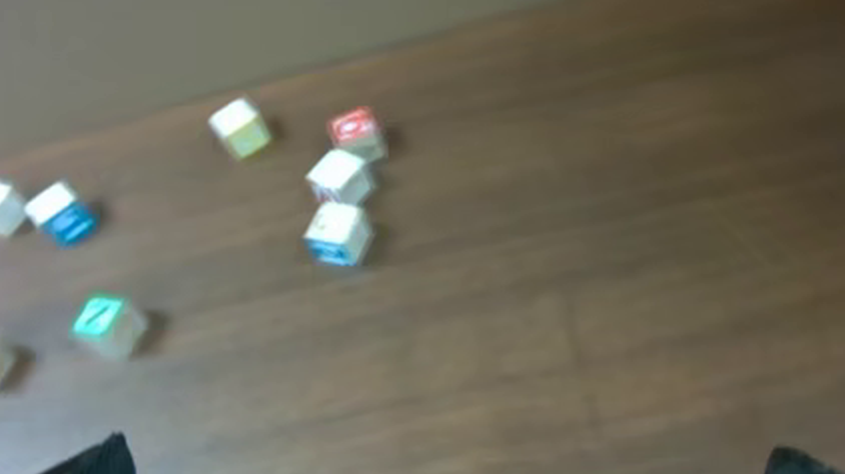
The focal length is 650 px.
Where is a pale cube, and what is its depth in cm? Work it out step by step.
Pixel: (339, 179)
Opposite edges: (321, 160), (361, 200)
Size in pixels = √((361 − 321)² + (200 − 160)²) = 57 px
Real size ≈ 4.0 cm
Distance = focal length × real size / size in pixels = 650 × 4.0 / 57 = 45.6 cm
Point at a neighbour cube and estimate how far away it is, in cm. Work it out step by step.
Pixel: (339, 235)
Opposite edges: (328, 262), (350, 206)
Size in pixels = √((350 − 328)² + (262 − 206)²) = 60 px
Real size ≈ 4.2 cm
Distance = focal length × real size / size in pixels = 650 × 4.2 / 60 = 45.5 cm
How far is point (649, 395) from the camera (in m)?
0.365
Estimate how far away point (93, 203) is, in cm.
53.6
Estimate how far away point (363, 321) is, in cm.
42.5
